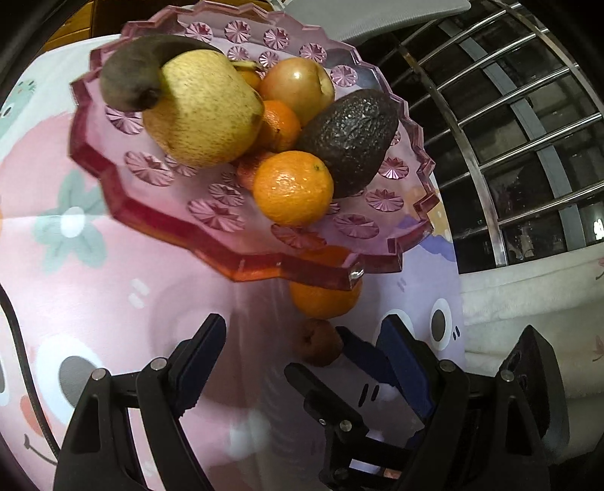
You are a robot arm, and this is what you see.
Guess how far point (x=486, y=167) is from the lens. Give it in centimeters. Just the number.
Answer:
32.6
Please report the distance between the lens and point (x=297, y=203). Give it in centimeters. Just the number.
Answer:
10.2
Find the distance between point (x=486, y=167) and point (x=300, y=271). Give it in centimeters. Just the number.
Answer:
47.6
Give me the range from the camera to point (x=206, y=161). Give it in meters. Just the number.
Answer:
0.101
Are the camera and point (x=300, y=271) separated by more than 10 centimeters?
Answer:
no
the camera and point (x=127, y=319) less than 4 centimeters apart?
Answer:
no
